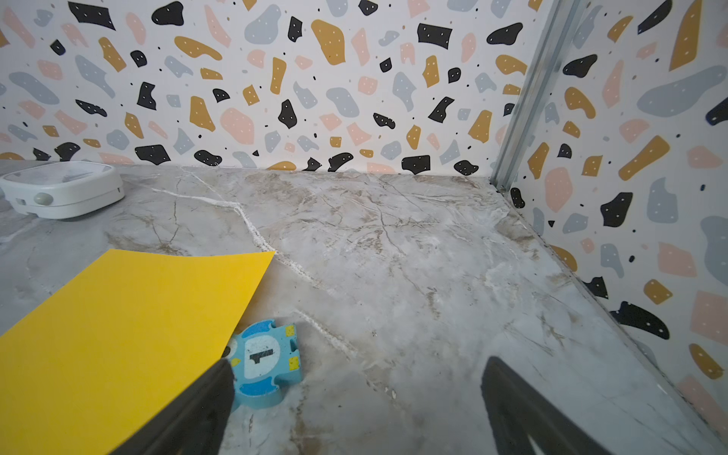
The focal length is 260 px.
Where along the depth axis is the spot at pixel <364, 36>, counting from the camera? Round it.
About 15 inches
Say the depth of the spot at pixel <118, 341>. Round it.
About 8 inches
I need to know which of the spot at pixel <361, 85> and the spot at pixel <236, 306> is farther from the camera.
The spot at pixel <361, 85>
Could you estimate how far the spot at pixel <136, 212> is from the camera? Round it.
About 13 inches
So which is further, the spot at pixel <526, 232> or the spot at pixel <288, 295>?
The spot at pixel <526, 232>
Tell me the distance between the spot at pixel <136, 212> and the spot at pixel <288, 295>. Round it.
About 10 inches
